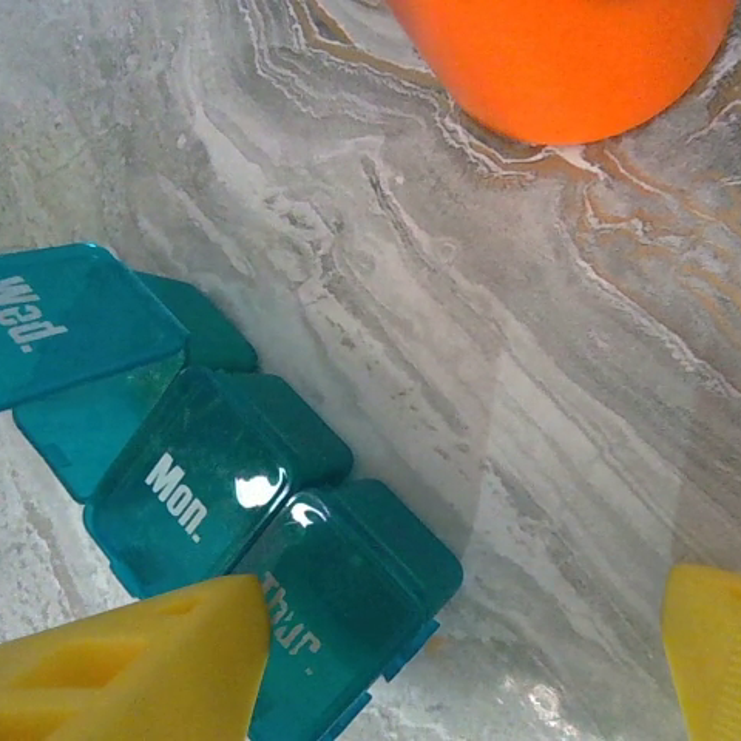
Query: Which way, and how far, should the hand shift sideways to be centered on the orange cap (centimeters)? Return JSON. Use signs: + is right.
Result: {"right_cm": 1.1}
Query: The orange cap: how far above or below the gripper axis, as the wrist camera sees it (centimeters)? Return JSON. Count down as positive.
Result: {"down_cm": -7.4}
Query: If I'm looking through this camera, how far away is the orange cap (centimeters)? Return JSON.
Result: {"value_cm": 7.9}
